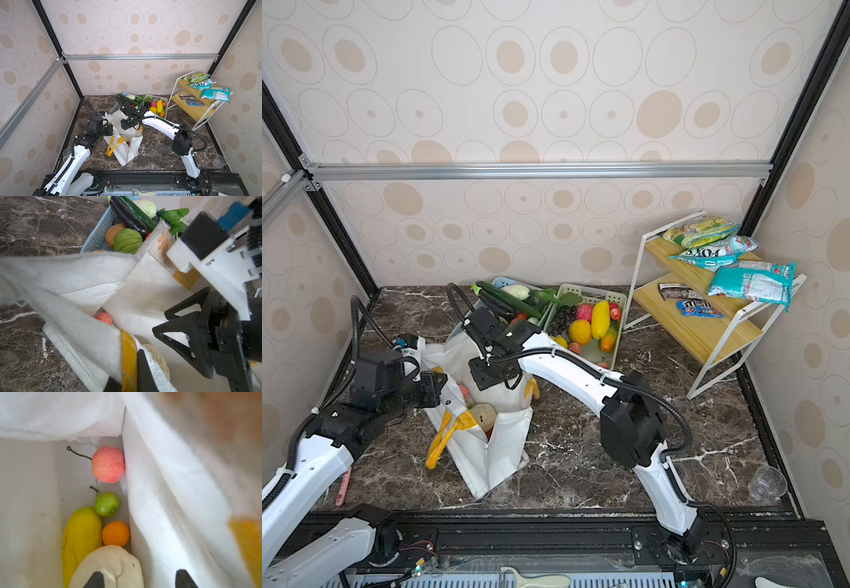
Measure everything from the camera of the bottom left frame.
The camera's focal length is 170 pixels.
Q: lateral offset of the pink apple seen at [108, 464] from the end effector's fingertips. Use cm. 3.3 centimeters left
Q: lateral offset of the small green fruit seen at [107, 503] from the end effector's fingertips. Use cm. 3.6 centimeters left
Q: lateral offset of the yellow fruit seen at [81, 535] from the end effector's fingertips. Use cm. 6.4 centimeters left
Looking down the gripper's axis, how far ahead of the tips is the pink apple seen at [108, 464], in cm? ~11.3 centimeters
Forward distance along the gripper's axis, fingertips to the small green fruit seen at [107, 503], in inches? ~4.1 inches
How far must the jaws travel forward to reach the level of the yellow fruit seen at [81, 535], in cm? ~8.3 centimeters
